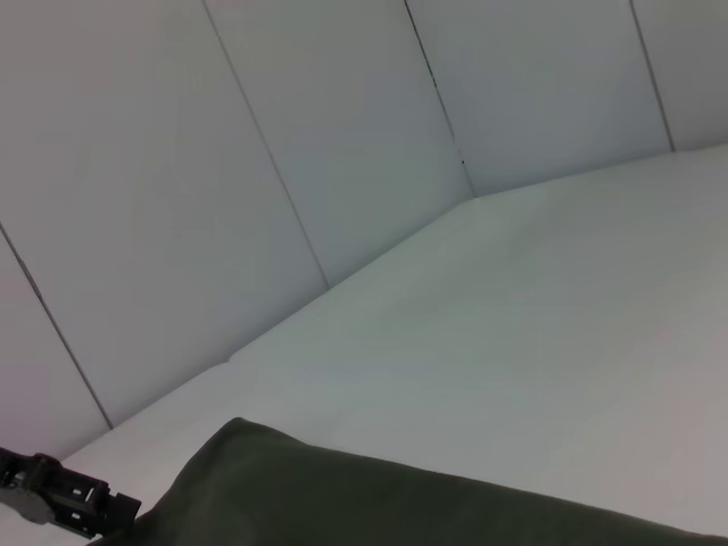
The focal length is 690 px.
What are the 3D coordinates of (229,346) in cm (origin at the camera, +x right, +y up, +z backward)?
(-20.0, -10.0, -97.9)

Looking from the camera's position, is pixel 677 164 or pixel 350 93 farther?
pixel 350 93

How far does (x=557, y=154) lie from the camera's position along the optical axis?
113.1 centimetres

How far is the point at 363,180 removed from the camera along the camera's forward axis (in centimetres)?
114.8

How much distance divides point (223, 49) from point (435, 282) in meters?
0.46

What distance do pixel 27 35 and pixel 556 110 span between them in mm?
753

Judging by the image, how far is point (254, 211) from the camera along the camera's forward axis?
101.2cm

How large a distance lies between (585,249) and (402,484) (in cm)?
41.5

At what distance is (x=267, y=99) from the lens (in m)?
1.03

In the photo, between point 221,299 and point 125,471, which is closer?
point 125,471

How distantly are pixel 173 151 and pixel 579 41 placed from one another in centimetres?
60.5

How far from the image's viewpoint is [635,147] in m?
1.03

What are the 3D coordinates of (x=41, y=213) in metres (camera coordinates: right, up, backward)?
(-0.391, 0.075, -0.826)

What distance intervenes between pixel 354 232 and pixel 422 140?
234mm

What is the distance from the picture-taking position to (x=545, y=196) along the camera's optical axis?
1.07 meters

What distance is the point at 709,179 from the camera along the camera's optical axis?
2.705ft

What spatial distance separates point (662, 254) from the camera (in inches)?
26.11

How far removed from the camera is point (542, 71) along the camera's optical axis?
3.564 feet

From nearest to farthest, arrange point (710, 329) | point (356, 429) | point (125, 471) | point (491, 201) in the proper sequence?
point (710, 329)
point (356, 429)
point (125, 471)
point (491, 201)

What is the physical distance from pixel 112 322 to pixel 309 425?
382mm

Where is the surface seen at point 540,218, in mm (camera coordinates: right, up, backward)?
(238, 80, -965)

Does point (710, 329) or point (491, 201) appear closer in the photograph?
point (710, 329)

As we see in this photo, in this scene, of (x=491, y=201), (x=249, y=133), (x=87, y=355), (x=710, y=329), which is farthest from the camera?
(x=491, y=201)
